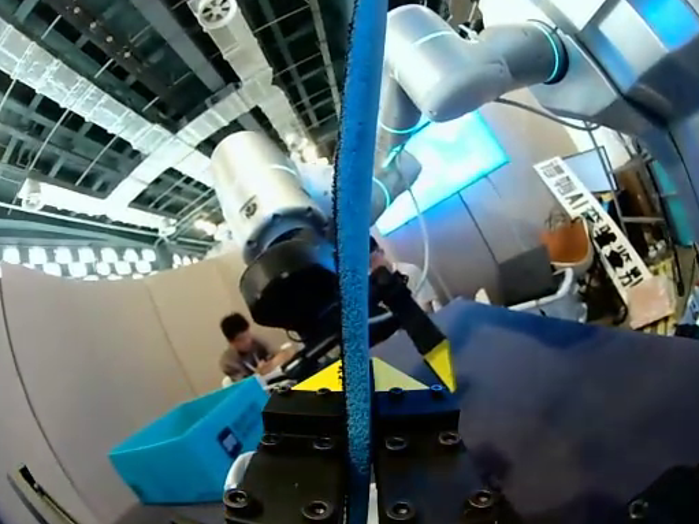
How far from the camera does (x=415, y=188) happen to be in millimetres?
1885

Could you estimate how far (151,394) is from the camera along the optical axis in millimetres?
1620

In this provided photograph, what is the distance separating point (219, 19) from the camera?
8.709 ft

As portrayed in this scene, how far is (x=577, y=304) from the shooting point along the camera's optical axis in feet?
3.874

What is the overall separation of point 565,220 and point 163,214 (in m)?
7.429

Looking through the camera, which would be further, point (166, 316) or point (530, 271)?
point (166, 316)

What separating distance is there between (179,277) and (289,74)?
4.620 meters

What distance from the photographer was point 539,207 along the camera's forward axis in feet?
5.997

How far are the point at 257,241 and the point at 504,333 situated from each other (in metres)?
0.490

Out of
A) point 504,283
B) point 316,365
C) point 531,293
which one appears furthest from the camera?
point 504,283

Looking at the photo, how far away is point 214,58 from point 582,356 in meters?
5.661

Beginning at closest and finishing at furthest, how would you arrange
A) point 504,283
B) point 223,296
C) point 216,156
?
1. point 216,156
2. point 504,283
3. point 223,296

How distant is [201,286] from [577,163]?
11.528 feet

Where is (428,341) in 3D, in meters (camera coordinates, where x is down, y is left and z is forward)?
(0.058, -0.057, 0.200)

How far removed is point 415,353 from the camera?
2.318ft

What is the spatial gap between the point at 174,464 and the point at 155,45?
200.94 inches

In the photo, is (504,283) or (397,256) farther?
(397,256)

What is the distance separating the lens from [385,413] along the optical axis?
0.237 ft

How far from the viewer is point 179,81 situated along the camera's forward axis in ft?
11.954

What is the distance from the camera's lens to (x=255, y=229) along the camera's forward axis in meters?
0.259

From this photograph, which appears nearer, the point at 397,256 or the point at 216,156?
the point at 216,156

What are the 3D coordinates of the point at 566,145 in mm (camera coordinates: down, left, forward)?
(-1022, -1938, 1890)

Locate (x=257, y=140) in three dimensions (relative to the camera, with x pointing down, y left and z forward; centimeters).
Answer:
(-15.1, 11.6, 32.7)
